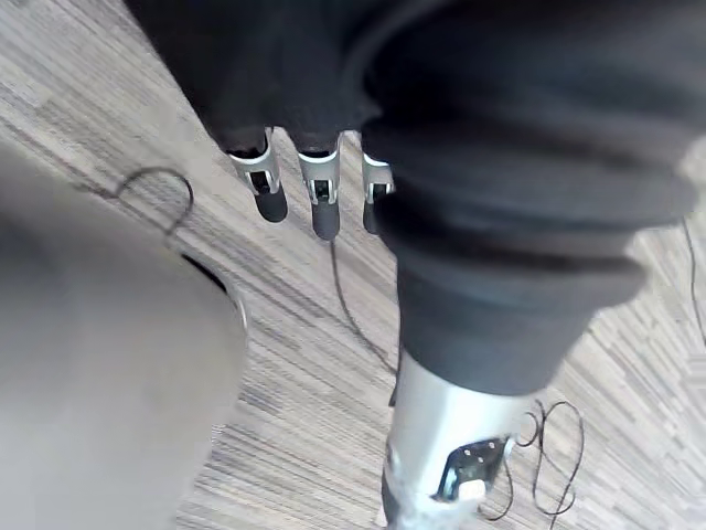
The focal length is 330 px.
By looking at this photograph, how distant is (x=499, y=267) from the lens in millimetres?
56

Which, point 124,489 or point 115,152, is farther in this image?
point 115,152

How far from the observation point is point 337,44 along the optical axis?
2.28 inches

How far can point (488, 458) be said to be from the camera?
91 millimetres

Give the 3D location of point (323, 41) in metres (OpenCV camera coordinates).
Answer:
(-0.007, -0.041, 0.059)

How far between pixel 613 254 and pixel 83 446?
16.3cm

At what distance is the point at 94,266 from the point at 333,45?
0.118 metres

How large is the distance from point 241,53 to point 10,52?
0.605 m

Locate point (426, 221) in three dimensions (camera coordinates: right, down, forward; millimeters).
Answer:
(12, -11, 64)

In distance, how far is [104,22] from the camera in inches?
18.01

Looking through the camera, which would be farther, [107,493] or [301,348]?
[301,348]

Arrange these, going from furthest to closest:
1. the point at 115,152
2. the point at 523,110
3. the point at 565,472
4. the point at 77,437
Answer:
the point at 565,472 > the point at 115,152 > the point at 77,437 > the point at 523,110

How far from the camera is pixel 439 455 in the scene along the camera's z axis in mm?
84

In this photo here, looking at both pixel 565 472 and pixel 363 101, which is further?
pixel 565 472

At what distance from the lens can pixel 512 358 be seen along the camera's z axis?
6.8cm

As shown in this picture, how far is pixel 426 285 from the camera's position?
6.7cm

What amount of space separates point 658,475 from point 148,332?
5.606ft

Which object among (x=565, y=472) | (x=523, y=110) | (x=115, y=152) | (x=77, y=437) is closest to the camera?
(x=523, y=110)

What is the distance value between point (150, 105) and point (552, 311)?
0.599m

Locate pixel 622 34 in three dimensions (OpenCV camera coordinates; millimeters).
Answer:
(33, -31, 42)

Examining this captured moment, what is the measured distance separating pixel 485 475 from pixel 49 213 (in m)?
0.167

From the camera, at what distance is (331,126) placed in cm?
8.0

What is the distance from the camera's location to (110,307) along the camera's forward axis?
124 mm
